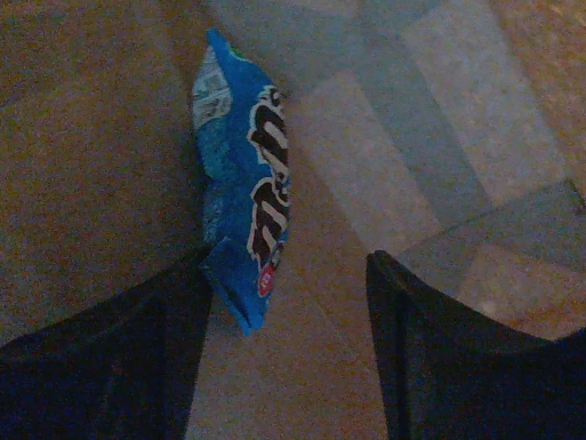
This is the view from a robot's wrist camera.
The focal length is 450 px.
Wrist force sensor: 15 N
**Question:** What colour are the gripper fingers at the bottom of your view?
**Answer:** The gripper fingers are black.

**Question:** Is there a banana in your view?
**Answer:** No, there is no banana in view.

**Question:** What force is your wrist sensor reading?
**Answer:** 15 N

**Question:** What is the distance between the blue snack packet at 241,199 and the spot at 29,218, measured point to point? Answer in centimeters.
**Answer:** 7.1

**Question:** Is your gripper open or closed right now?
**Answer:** It is open.

